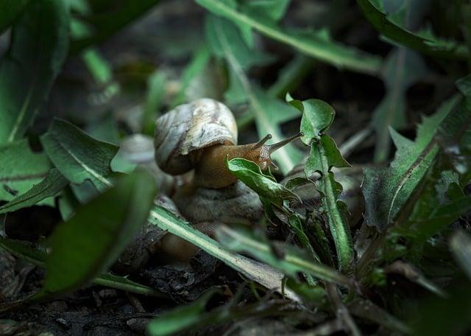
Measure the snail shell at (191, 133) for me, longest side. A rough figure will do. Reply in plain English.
About 2 cm.
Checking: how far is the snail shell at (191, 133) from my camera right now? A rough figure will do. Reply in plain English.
Somewhere near 18 cm.
